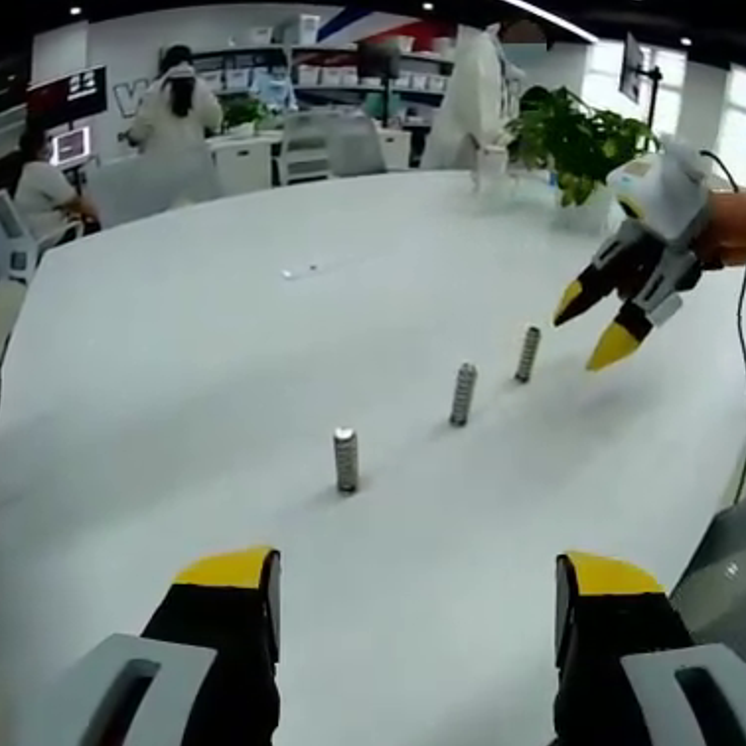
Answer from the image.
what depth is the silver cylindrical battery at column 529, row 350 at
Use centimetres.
39.6 cm
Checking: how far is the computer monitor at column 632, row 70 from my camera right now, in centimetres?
159.5 cm
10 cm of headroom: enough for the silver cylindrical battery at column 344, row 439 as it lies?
yes
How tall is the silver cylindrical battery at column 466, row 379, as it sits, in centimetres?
5.4 cm
